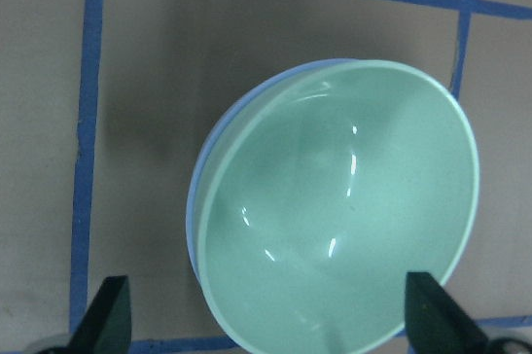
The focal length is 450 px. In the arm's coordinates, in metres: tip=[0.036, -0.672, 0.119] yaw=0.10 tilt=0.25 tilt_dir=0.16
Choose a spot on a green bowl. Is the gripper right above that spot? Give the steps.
Green bowl: pixel (336, 184)
Where the gripper would land: (209, 208)
Offset right in the image ≈ 0.083 m
Offset up in the image ≈ 0.006 m
Image right, in the arm's axes = (cos(yaw), sin(yaw)) = (cos(0.10), sin(0.10)) = (0.995, 0.100)
Image up, in the arm's axes = (-sin(yaw), cos(yaw)) = (-0.100, 0.995)
Move = offset right * image right + offset up * image up = 0.083 * (0.995, 0.100) + 0.006 * (-0.100, 0.995) = (0.082, 0.014) m
Goal = tip + move = (0.036, -0.672) + (0.082, 0.014) = (0.118, -0.658) m
Length of the move = sqrt(0.082^2 + 0.014^2) = 0.083 m
Lined up (within 0.02 m)? 0.083 >= 0.02, so no
